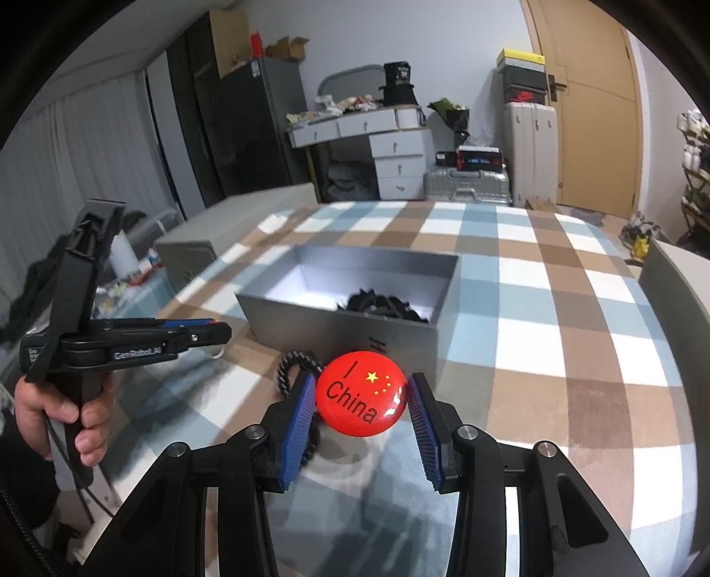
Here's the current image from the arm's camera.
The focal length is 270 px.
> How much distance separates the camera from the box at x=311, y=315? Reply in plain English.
Roughly 19.6cm from the viewpoint.
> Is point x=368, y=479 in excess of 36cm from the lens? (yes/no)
No
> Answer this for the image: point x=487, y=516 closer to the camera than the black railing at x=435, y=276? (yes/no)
I can't tell, because I don't see any black railing.
